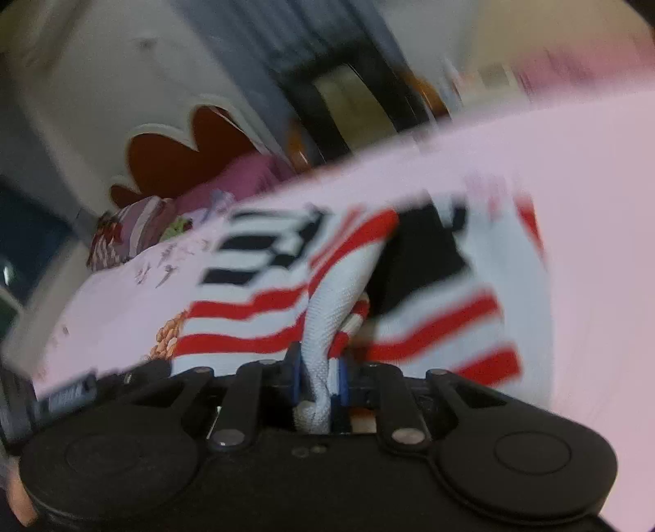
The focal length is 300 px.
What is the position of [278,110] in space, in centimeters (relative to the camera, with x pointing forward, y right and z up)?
(133.7, -21.0, 82.6)

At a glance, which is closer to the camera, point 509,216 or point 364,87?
point 509,216

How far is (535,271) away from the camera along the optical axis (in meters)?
0.17

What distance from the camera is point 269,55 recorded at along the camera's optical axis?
3.628 feet

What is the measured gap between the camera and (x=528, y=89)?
2.874 feet

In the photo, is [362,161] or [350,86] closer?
[362,161]

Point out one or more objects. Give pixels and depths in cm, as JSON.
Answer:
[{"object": "red scalloped headboard", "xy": [179, 160], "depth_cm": 166.9}]

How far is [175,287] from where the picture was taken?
16.73 inches

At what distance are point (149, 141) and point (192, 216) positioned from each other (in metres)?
0.71

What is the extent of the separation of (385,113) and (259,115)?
2.129 ft

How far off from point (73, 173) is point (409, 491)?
2.72 metres

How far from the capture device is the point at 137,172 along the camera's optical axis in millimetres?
1767

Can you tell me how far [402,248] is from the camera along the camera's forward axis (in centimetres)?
22.4

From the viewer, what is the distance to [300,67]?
1027 mm

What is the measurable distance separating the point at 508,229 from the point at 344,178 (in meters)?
0.22

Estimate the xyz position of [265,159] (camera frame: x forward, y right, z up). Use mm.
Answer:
(1532, -298, 636)

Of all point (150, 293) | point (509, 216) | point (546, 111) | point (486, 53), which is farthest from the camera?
point (486, 53)

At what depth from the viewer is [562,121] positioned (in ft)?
0.75
